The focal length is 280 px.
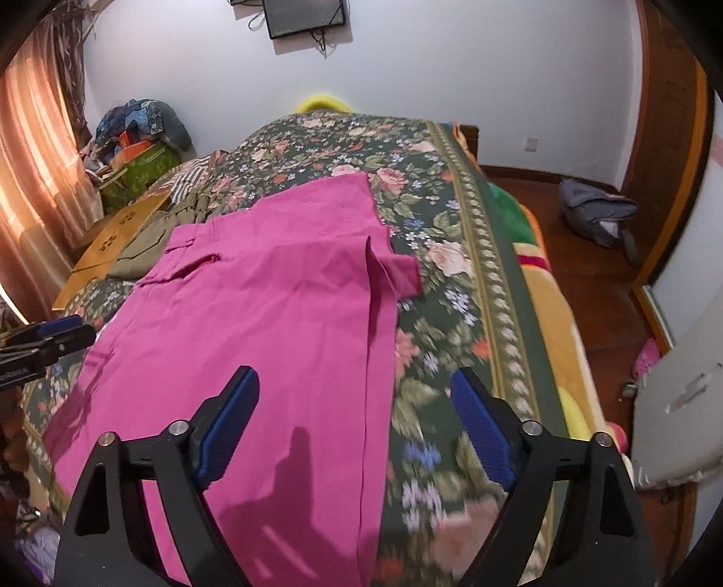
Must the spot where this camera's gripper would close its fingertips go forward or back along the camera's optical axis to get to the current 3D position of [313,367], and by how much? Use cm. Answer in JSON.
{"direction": "forward", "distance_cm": 5.4}

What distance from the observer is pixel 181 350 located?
0.181m

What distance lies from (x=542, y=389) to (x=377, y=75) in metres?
1.577

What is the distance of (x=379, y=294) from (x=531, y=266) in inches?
9.32

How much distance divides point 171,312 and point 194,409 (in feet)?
0.356

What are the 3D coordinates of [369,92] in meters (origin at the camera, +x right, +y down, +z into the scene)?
(0.088, -1.127, 1.211)

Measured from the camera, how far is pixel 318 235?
0.327 meters

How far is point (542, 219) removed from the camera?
3.866 feet

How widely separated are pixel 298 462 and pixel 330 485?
0.023 metres

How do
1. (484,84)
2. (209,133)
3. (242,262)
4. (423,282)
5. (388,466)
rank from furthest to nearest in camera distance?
(209,133)
(484,84)
(423,282)
(242,262)
(388,466)

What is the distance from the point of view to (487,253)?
1.003 feet

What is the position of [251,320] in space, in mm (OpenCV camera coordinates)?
(-79, 16, 205)

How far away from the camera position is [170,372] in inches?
6.49

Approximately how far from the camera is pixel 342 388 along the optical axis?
17.6cm

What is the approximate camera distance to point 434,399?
0.193m

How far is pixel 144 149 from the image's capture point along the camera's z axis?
1.162 metres

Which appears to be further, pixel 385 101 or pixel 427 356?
pixel 385 101

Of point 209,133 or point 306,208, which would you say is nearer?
point 306,208

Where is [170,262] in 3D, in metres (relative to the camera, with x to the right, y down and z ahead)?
(-0.243, -0.049, 0.311)

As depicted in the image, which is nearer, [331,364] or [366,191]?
[331,364]

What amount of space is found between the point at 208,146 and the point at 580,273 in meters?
2.206

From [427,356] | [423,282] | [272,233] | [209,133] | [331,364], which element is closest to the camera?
[331,364]

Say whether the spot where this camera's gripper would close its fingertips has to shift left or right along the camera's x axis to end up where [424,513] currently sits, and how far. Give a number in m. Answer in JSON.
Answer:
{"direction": "right", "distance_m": 0.042}

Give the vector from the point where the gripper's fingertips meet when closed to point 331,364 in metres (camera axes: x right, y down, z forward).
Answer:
(-0.016, 0.008, 0.058)

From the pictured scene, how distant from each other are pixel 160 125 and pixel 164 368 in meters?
1.812

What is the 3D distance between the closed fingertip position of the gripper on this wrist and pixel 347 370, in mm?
58

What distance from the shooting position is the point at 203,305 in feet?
0.701
